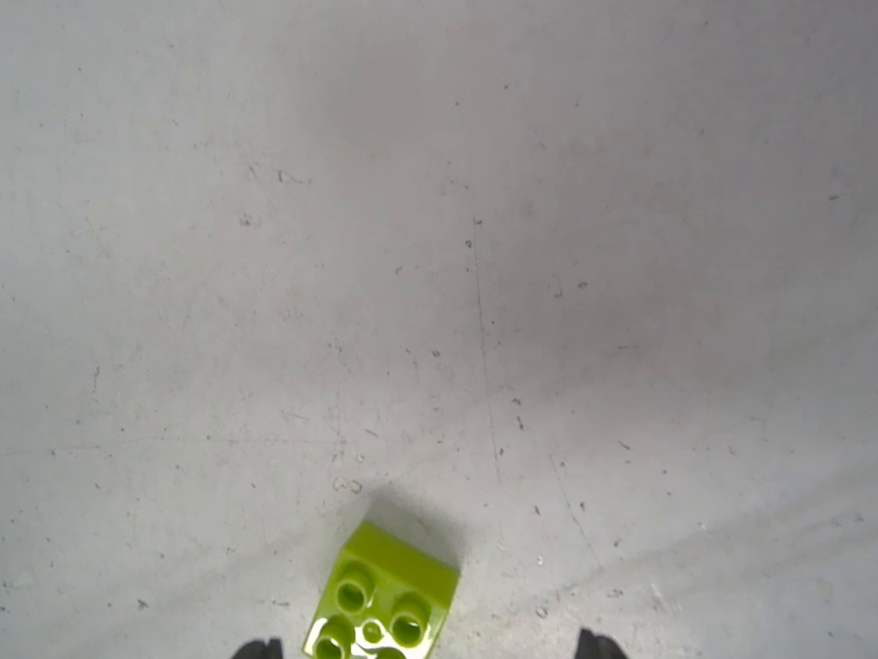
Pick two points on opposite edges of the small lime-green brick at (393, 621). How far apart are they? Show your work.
Actual span: about 3.0 cm
Edges: (325, 592), (437, 640)
Apparent span = sqrt((437 - 325)^2 + (640 - 592)^2) = 122 px
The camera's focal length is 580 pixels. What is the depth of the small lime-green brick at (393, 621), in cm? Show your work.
Distance from the camera = focal length * actual span / apparent span = 580 * 3.0 / 122 = 14.3 cm
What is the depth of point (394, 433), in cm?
16.5
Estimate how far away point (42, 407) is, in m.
0.191
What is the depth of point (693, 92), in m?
0.141
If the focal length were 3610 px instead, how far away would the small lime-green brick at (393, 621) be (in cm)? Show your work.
Distance from the camera = focal length * actual span / apparent span = 3610 * 3.0 / 122 = 88.8 cm
